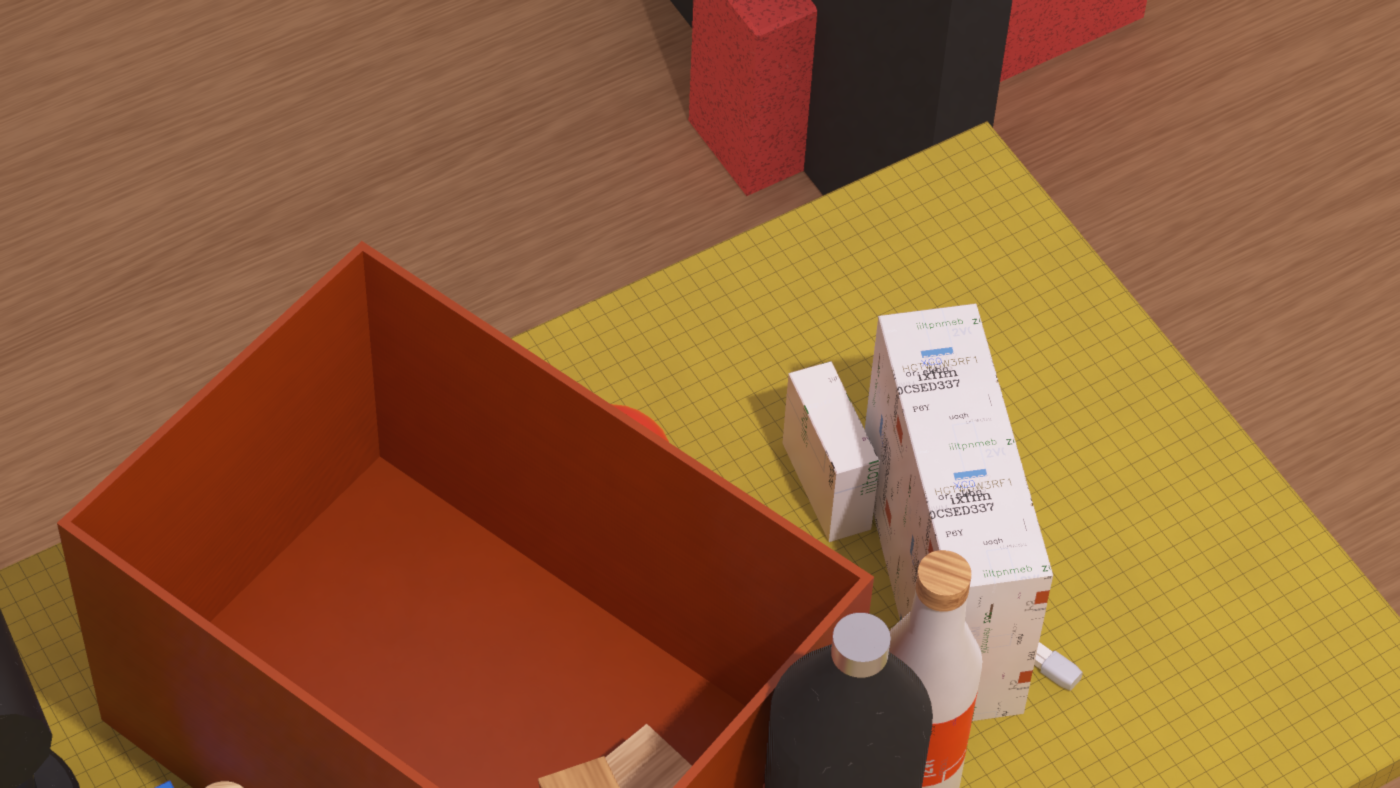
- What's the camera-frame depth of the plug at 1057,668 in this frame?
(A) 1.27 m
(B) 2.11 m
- B
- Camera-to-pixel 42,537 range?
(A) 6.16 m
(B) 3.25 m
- B
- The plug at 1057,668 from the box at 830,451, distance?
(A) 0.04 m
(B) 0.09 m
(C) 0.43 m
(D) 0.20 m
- D
